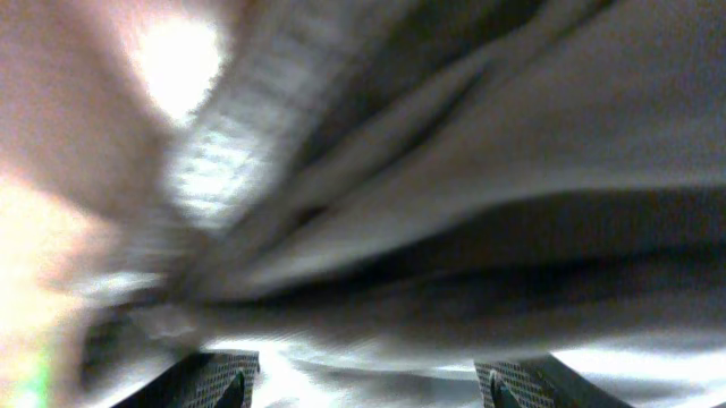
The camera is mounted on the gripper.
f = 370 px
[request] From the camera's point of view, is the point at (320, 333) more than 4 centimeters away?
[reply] yes
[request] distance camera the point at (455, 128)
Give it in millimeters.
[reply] approximately 82 millimeters
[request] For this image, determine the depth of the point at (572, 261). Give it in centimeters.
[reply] approximately 10.7 centimeters
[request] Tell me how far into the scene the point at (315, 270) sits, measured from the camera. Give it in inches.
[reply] approximately 3.5 inches
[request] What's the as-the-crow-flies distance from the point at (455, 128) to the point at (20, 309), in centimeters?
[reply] approximately 11.3 centimeters
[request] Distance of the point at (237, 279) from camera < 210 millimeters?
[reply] yes
